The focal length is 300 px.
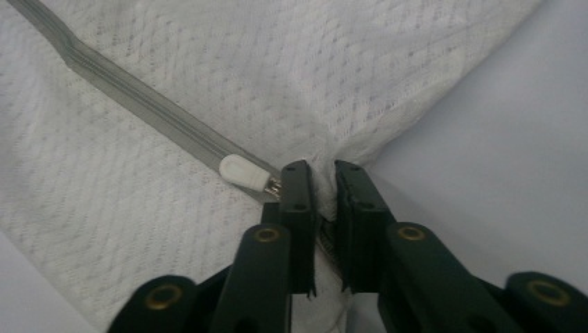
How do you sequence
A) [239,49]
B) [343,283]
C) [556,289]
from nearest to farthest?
1. [556,289]
2. [343,283]
3. [239,49]

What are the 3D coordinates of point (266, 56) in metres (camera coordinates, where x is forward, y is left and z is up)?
(0.115, 0.010, 0.042)

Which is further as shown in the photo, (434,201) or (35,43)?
(35,43)

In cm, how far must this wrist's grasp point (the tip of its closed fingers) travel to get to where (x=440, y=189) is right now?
4.7

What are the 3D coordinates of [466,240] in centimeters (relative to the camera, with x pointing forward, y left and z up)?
(10.8, -6.3, -2.7)

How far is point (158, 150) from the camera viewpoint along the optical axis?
0.110 meters

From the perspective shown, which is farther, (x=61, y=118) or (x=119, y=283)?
(x=61, y=118)

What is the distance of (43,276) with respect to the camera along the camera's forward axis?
118 millimetres

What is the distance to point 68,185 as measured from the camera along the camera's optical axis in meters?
0.110

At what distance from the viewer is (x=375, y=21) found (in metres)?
0.109

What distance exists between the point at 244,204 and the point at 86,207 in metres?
0.058

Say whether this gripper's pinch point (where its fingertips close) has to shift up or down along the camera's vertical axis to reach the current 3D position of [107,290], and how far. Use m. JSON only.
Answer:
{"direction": "down", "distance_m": 0.037}

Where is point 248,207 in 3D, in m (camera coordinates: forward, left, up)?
(0.099, 0.015, -0.013)

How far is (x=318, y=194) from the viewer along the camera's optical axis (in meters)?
0.093

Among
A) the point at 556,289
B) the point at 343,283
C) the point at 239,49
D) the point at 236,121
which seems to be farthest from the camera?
the point at 239,49

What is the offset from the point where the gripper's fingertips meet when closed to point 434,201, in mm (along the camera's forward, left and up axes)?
(0, -44, -7)

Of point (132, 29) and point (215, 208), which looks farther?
point (132, 29)

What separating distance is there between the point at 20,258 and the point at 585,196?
21.8 centimetres

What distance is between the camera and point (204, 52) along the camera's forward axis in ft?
0.436

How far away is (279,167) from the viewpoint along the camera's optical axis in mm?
105

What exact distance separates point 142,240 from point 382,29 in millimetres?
109

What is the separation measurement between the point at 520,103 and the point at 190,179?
130 mm

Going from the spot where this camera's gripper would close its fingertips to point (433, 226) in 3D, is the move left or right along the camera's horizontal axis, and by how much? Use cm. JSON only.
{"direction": "right", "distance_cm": 4.2}

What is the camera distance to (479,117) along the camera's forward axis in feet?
0.391

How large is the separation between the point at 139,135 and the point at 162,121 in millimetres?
10

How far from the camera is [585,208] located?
10.7cm

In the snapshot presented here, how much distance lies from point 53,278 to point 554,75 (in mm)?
214
